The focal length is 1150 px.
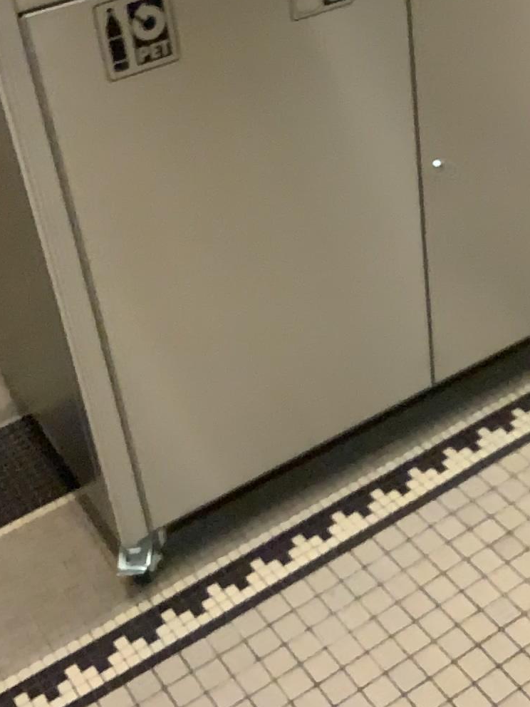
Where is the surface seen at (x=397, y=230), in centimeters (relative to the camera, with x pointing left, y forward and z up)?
(-21, 178, 19)

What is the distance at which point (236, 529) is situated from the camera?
1.96 metres

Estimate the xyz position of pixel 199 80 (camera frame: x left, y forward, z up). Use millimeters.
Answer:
(86, 1466, 353)

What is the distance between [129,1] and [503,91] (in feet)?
2.27

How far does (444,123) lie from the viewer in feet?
5.66

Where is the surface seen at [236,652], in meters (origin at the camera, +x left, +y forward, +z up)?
(0.04, 1.77, -0.44)

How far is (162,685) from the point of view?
5.73ft

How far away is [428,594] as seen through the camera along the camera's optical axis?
181cm

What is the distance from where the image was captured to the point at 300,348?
1.79 meters

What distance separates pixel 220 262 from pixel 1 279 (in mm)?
649

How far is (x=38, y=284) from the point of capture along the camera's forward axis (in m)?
2.14

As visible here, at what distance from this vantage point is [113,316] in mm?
1584

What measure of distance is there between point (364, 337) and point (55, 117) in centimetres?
67

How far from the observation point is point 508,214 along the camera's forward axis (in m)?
1.93

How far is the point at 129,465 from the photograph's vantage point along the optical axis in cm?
172
